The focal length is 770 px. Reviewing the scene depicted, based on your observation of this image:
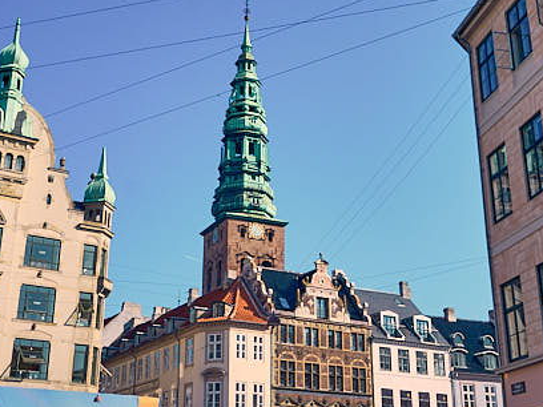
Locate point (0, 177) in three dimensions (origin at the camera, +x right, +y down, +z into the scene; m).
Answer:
(-15.58, -1.52, 44.16)

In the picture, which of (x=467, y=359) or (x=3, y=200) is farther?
(x=467, y=359)

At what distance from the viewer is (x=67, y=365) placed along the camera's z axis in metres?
43.1

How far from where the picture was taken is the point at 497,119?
25.4 metres

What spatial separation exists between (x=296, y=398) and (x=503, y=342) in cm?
3710

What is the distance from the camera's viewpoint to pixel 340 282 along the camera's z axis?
219 feet

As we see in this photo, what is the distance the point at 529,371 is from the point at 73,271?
29.3 m

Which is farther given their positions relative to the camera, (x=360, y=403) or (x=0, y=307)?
(x=360, y=403)

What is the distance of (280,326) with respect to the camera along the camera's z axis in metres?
61.2

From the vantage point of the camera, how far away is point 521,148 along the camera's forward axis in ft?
77.7

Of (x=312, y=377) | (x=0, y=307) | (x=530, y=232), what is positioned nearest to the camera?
(x=530, y=232)

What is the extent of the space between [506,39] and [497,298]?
8389 millimetres

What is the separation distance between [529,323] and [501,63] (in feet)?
27.6

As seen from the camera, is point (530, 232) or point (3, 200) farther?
point (3, 200)

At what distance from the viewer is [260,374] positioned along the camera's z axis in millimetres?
58625

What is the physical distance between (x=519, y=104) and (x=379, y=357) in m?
43.7

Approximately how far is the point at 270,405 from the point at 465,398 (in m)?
18.4

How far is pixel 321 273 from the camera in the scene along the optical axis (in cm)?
6503

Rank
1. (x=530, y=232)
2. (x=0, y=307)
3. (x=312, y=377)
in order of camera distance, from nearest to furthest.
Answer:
(x=530, y=232) → (x=0, y=307) → (x=312, y=377)

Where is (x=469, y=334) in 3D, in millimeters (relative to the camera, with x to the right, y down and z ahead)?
(18410, 12104, 73630)

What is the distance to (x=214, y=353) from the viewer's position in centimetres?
5834

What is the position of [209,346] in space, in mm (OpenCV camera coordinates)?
(-4637, 10566, 58552)

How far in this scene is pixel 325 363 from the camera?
61957mm
